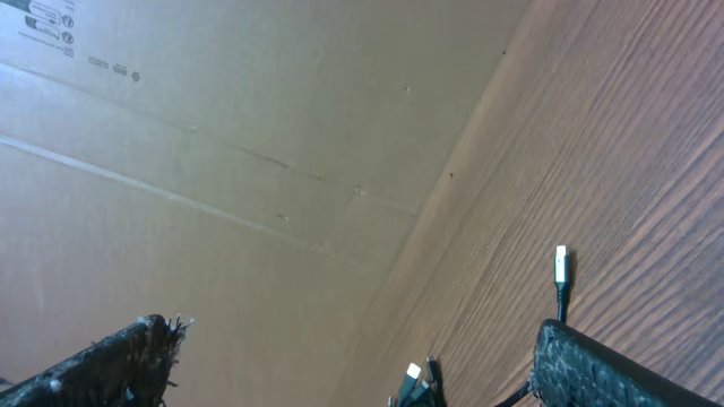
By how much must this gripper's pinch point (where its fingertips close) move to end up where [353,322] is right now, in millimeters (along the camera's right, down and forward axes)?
(-10, 219, 673)

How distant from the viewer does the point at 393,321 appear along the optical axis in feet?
1.93

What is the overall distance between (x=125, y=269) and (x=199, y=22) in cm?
49.8

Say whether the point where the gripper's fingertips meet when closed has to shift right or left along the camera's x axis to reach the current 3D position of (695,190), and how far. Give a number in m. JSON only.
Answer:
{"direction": "right", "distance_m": 0.197}

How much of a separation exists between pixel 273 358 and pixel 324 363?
4.48 inches

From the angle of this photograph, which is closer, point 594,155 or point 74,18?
point 594,155

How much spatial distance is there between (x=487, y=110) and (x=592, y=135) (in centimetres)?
22.4

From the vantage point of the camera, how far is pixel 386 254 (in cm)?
69.8

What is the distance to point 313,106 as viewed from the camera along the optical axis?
1.913ft

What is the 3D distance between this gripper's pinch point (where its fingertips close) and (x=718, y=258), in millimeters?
211

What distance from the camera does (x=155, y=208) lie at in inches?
26.16

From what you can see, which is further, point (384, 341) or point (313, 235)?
point (313, 235)

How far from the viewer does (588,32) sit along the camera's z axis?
355 millimetres

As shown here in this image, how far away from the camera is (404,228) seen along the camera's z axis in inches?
26.52

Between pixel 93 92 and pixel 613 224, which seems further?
pixel 93 92

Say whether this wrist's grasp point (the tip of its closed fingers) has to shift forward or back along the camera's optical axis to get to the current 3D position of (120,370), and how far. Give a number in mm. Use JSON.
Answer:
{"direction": "back", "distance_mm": 22}

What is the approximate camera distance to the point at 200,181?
64.0 cm

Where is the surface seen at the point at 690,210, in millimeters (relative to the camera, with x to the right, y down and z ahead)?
(192, 5, 210)

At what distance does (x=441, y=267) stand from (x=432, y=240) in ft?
0.22

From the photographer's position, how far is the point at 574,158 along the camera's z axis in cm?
31.6

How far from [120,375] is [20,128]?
30.10 inches

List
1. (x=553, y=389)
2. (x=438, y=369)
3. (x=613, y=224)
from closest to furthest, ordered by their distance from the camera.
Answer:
(x=553, y=389)
(x=613, y=224)
(x=438, y=369)

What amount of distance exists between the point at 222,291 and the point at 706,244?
2.394 ft

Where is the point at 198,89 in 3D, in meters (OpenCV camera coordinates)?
(-0.252, -0.176, 0.575)

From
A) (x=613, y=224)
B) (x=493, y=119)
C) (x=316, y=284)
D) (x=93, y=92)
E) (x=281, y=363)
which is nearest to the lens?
(x=613, y=224)

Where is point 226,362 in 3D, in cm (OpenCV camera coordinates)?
(-29.7, 36.2, 82.2)

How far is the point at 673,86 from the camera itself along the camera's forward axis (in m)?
0.25
